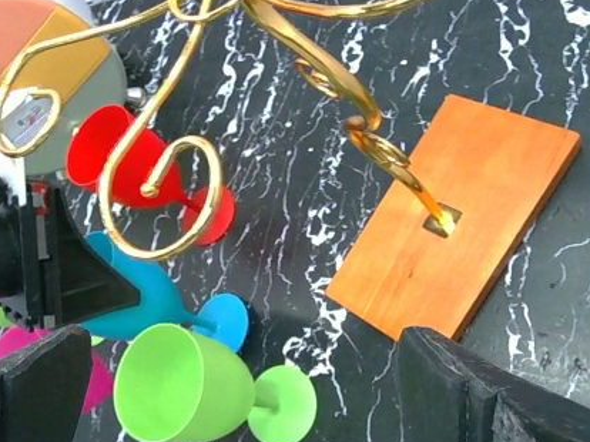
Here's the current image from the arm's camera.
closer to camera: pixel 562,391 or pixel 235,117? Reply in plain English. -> It looks like pixel 562,391 is nearer.
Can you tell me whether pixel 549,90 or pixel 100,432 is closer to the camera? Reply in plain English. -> Going with pixel 549,90.
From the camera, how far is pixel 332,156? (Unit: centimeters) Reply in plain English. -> That's 57.9 cm.
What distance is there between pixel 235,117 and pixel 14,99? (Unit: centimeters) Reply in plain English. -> Best guess: 35.1 cm.
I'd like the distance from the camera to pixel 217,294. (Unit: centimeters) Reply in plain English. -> Around 59.0 cm.
